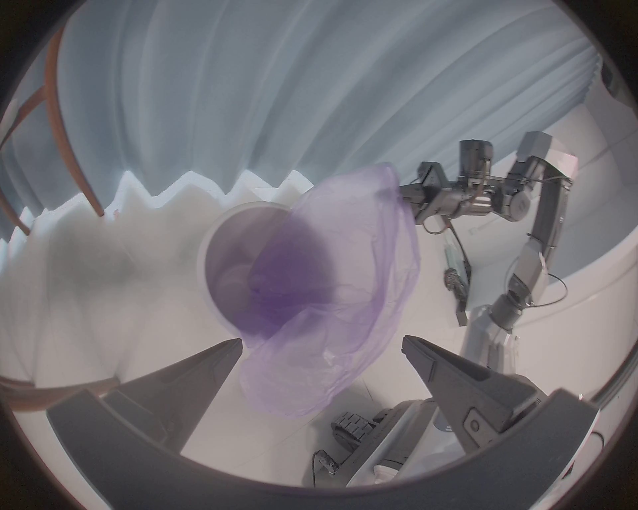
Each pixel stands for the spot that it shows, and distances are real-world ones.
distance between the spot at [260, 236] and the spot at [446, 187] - 336 millimeters.
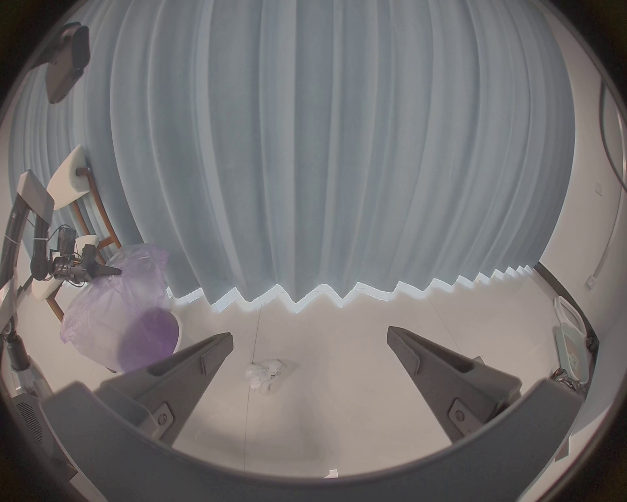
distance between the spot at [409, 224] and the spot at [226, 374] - 806 millimeters.
